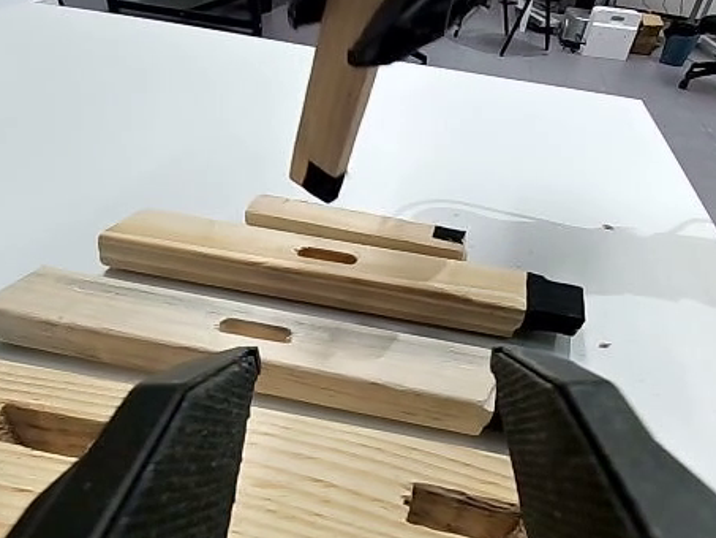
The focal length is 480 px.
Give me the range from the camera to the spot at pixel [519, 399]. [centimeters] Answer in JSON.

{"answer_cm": 8.1}

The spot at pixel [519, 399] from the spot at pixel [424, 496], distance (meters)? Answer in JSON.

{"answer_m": 0.082}

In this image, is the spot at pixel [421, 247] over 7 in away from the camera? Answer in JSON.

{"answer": true}

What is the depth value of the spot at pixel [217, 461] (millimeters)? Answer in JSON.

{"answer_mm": 75}

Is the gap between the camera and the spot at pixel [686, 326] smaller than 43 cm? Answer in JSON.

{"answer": true}

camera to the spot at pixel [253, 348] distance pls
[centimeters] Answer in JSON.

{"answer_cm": 9.7}

